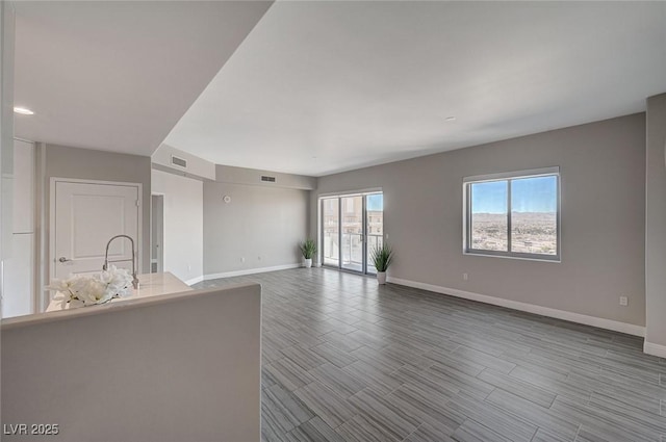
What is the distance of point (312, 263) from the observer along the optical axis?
8.26 meters

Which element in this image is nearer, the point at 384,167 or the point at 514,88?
the point at 514,88

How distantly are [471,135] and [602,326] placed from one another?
3072 millimetres

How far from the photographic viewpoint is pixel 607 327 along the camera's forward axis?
3504 millimetres

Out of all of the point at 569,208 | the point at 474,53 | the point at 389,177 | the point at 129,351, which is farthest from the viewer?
the point at 389,177

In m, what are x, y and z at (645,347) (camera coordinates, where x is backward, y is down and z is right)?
(-2.91, 1.36, 3.34)

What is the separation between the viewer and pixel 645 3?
1.62 meters

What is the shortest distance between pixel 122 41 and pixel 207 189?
540 centimetres

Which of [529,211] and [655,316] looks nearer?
[655,316]

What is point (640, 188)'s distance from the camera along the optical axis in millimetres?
3291

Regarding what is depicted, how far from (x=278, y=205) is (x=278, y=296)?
3.35 metres

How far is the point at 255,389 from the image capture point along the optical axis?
1406 millimetres

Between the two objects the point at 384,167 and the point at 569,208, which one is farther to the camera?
the point at 384,167

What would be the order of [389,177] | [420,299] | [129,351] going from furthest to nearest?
[389,177], [420,299], [129,351]

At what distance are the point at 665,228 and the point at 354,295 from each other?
13.3ft

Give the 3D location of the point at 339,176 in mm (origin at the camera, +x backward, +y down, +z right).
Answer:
(-7516, -1236, 187)

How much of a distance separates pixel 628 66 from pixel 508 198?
8.03 ft

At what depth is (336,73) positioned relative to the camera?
92.3 inches

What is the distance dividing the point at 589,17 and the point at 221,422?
3.15m

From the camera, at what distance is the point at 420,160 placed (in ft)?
18.4

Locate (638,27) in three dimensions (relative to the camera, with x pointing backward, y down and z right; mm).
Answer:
(-1823, -1297, 2047)

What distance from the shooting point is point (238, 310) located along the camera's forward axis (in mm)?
1355

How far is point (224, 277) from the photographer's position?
22.1 ft
